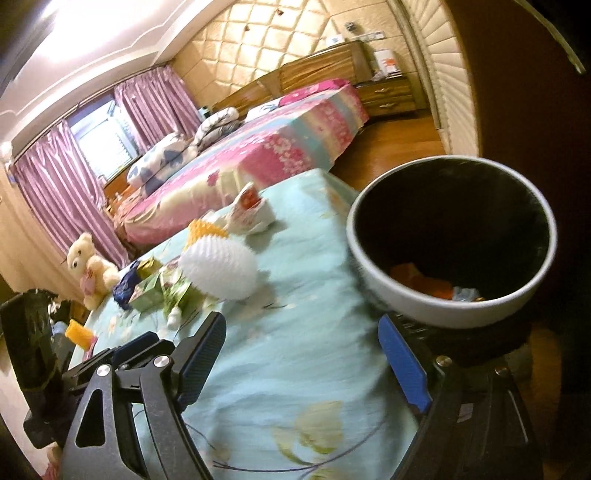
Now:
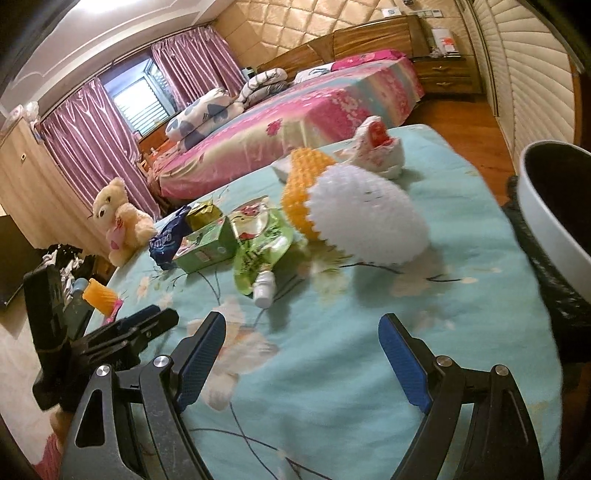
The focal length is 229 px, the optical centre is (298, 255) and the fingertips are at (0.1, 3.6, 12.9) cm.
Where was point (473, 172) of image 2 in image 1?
[326, 215]
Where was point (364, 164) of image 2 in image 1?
[237, 226]
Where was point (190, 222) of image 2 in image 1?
[139, 274]
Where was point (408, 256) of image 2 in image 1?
[245, 294]
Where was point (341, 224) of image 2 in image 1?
[199, 278]
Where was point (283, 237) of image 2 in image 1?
[185, 284]
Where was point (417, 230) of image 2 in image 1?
[247, 277]
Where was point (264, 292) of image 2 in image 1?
[174, 321]
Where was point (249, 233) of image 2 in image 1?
[170, 282]
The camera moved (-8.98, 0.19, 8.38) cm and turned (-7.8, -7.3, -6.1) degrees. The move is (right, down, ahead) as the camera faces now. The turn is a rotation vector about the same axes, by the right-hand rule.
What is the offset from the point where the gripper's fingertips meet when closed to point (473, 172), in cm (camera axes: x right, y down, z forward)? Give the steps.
Match in image 1: (326, 215)
Lens distortion: too large to triangulate
Depth by eye ~ 15.3 cm
Right of the camera ~ 16.0 cm
Down from the camera ~ -7.5 cm
Offset = (right, down, depth) - fingertips = (16.0, -7.5, 15.3) - (0.1, 3.6, 12.9) = (15.9, -11.1, 2.4) cm
Between the fingers? no
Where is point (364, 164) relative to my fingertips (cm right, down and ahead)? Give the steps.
Match in image 1: (237, 226)
Lens distortion: too large to triangulate
Depth by eye ~ 18.5 cm
Right of the camera ~ 5.8 cm
Down from the camera ~ -8.1 cm
Offset = (right, down, depth) - fingertips = (5.8, -8.1, 18.5) - (0.1, 3.6, 12.9) = (5.7, -11.7, 5.6) cm
Between the fingers? no
